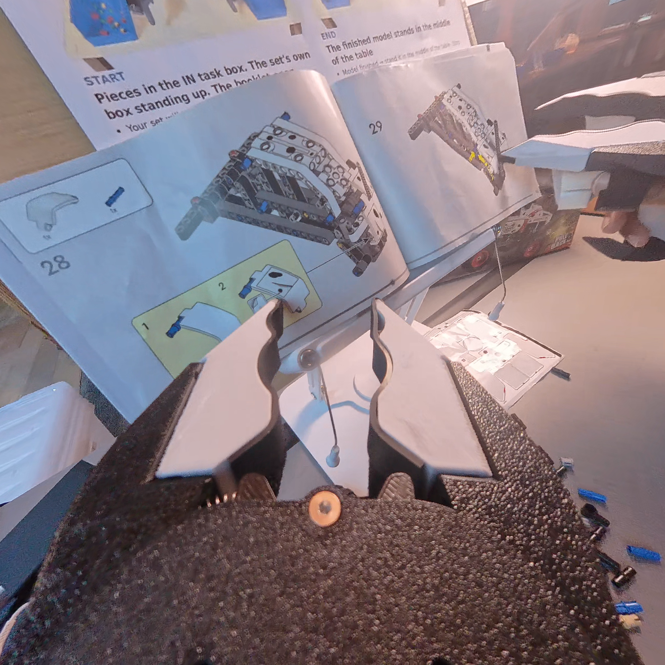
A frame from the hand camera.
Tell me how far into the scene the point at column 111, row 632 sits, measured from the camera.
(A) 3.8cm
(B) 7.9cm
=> (A)
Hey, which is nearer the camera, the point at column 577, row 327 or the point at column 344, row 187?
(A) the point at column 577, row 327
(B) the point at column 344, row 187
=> (B)
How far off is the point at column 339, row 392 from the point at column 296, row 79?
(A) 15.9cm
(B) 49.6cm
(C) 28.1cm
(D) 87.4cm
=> (C)
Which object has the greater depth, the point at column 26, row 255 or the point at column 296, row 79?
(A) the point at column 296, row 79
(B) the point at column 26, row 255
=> (A)
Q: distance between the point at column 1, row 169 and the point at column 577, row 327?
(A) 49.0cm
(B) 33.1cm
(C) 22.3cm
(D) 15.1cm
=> (A)
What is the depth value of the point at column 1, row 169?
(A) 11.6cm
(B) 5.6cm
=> (A)
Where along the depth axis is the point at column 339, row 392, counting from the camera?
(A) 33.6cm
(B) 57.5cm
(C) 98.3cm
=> (A)
